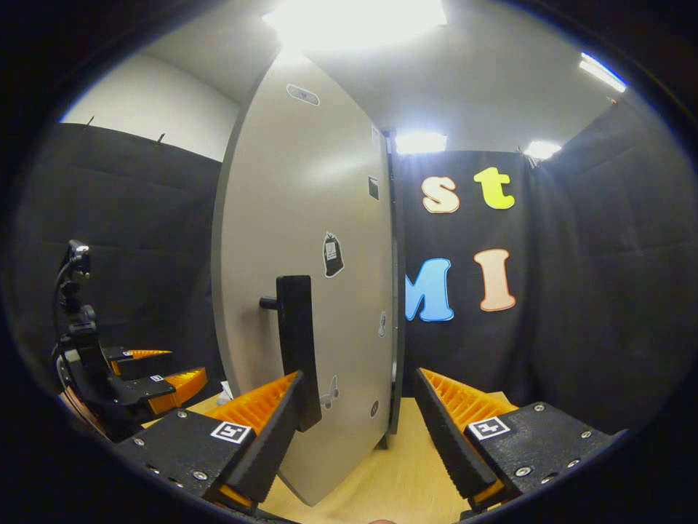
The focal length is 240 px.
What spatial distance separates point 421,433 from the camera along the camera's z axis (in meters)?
0.49

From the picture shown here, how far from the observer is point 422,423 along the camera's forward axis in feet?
1.80

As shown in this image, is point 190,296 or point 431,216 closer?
point 190,296

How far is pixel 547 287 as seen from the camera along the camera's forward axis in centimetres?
70.4

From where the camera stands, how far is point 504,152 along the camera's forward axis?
967mm

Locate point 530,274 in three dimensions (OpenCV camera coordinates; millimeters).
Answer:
(799, 58, 794)

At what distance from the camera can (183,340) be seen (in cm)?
76.3

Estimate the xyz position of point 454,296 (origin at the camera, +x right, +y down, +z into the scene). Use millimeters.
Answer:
(440, 163, 893)

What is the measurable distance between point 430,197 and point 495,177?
0.40 meters

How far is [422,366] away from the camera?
0.84 metres

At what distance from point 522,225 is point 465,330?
617 millimetres

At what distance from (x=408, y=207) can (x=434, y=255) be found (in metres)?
0.30

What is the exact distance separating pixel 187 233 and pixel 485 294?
1.36 meters

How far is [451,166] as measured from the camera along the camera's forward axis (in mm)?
1057

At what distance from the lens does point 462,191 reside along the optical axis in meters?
1.01

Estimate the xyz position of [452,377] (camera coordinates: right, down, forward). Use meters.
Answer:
(0.433, 0.550, 0.794)

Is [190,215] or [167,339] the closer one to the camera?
[167,339]

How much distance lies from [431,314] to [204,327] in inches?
38.82

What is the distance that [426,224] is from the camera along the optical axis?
3.357ft

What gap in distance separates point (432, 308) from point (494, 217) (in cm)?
56.8
